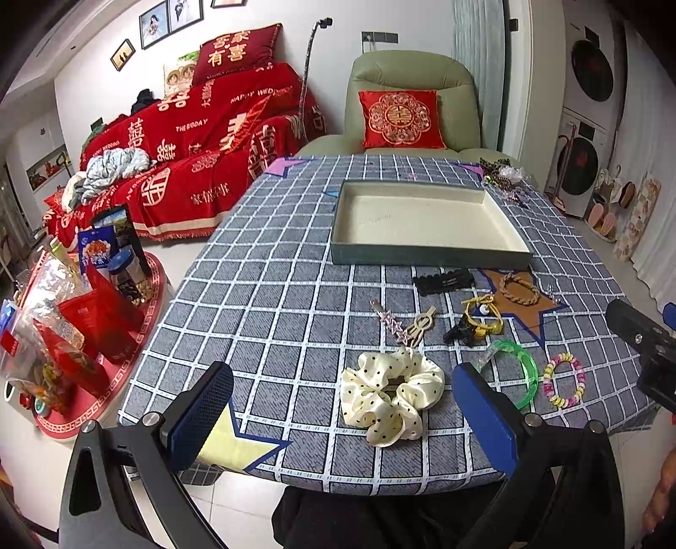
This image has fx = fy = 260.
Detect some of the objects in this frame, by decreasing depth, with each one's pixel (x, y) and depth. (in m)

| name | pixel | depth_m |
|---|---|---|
| green armchair | [387, 69] | 1.084 |
| red cushion | [402, 118] | 1.059 |
| shallow rectangular tray | [375, 223] | 0.410 |
| brown braided hair tie | [508, 277] | 0.300 |
| yellow hair tie | [481, 329] | 0.253 |
| green bracelet | [529, 365] | 0.215 |
| polka dot scrunchie | [385, 397] | 0.186 |

